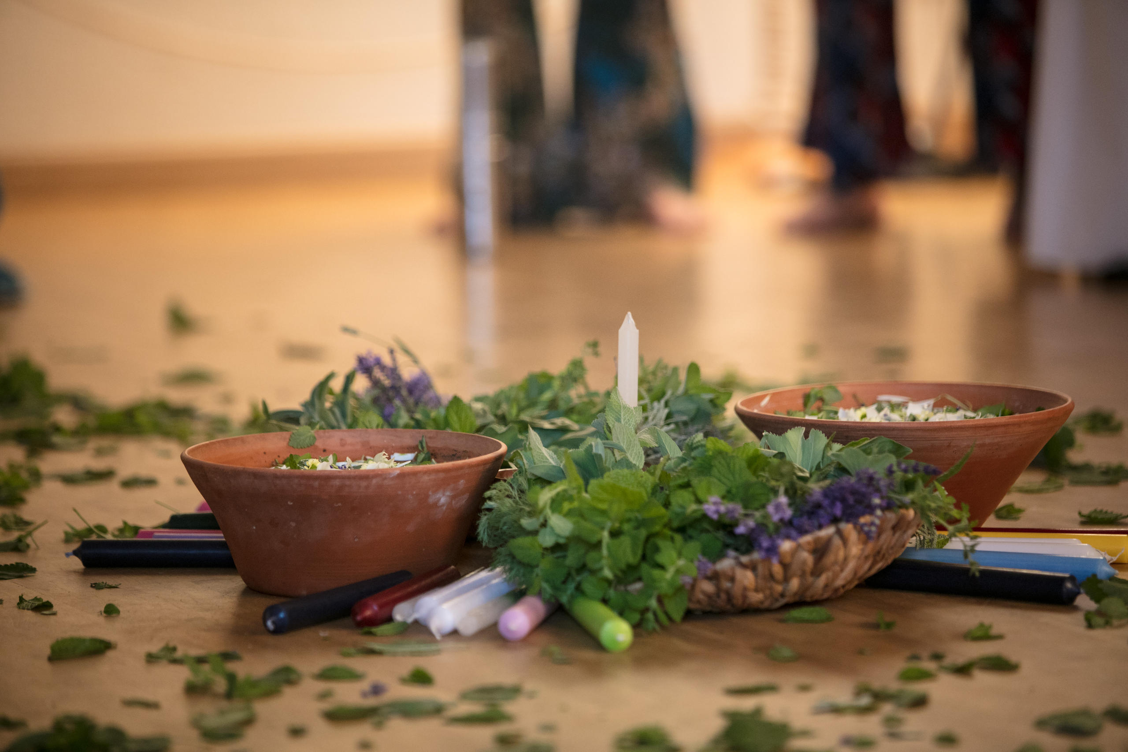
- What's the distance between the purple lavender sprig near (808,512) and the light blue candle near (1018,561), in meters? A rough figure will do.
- 0.17 m
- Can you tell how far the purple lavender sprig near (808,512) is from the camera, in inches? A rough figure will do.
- 44 in
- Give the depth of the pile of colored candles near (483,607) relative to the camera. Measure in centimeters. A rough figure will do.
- 115 cm
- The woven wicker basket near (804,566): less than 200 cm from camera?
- yes
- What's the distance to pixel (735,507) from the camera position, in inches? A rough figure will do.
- 44 in
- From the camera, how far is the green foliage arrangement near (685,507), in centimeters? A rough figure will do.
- 113 cm
